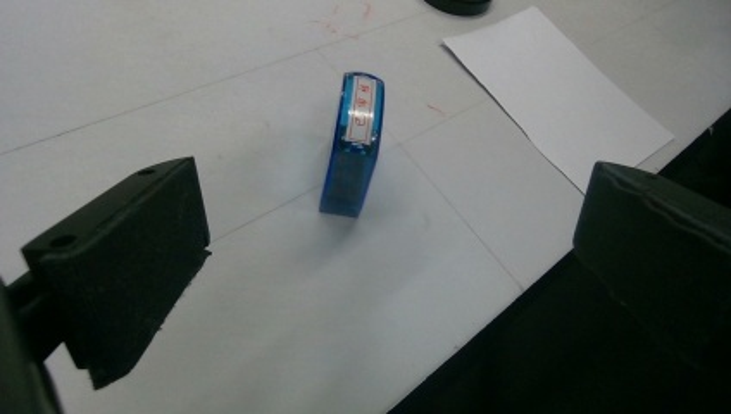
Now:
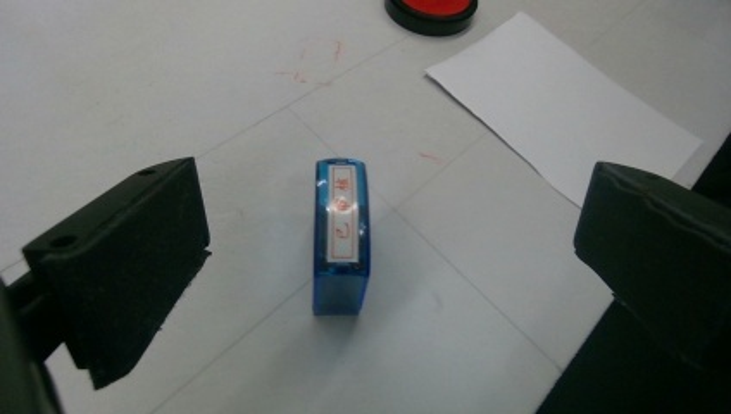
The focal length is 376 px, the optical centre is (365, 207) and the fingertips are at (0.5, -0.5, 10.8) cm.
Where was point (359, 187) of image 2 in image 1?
[377, 99]
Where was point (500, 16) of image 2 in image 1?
[514, 7]
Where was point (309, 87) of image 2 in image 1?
[338, 36]
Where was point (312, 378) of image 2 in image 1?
[312, 259]
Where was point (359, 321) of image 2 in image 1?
[357, 223]
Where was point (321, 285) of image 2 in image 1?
[334, 170]
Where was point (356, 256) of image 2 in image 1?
[368, 140]
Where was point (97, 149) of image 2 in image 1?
[148, 54]
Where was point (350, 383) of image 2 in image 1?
[343, 269]
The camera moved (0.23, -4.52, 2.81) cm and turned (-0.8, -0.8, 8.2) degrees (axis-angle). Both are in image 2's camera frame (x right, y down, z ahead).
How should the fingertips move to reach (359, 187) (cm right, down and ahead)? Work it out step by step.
In image 1: (377, 99)
Lens distortion: small
Without the rotation = (377, 99) rotated by (0.8, 0.8, -8.2) degrees = (366, 92)
Disparity in y = 92 - 187 = -95 px
Pixels from centre = 92 - 207 = -115 px
Depth = (focal length * move down - pixels from centre * move ahead) / disparity = (376 * (-4.52) - (-115) * 2.81) / (-95) = (-1699.52 - (-323.15)) / (-95) = -1376.37 / (-95) = 14.5 cm
Right of the camera = (x - centre x) * depth / focal length = (359 - 365) * 14.5 / 376 = -0.2 cm
Down from the camera = (y - centre y) * depth / focal length = (187 - 207) * 14.5 / 376 = -0.8 cm
Offset = (right, down, depth) - fingertips = (-0.2, -0.8, 14.5) - (0.5, -0.5, 10.8) = (-0.7, -0.3, 3.7) cm
Between the fingers? no
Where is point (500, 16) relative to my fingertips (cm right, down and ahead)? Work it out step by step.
In image 1: (514, 7)
Lens distortion: small
Without the rotation = (514, 7) rotated by (0.8, 0.8, -8.2) degrees = (490, -21)
Disparity in y = -21 - 16 = -37 px
Pixels from centre = -21 - 207 = -228 px
Depth = (focal length * move down - pixels from centre * move ahead) / disparity = (376 * (-4.52) - (-228) * 2.81) / (-37) = (-1699.52 - (-640.68)) / (-37) = -1058.84 / (-37) = 28.6 cm
Right of the camera: about 10.4 cm
Down from the camera: about -14.7 cm
Offset = (right, down, depth) - fingertips = (10.4, -14.7, 28.6) - (0.5, -0.5, 10.8) = (9.9, -14.2, 17.8) cm
Between the fingers? no
